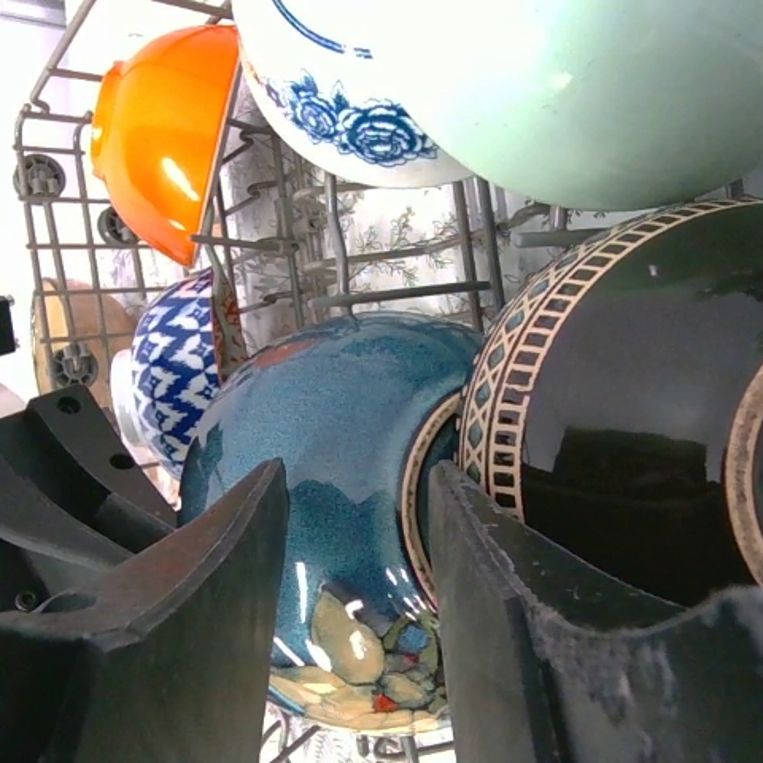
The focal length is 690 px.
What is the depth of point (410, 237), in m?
0.290
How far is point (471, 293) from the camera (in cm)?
26.3
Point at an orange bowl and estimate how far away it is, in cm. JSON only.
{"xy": [158, 120], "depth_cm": 29.6}
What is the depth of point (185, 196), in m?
0.305
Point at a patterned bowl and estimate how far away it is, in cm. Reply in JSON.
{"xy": [340, 401], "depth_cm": 16.3}
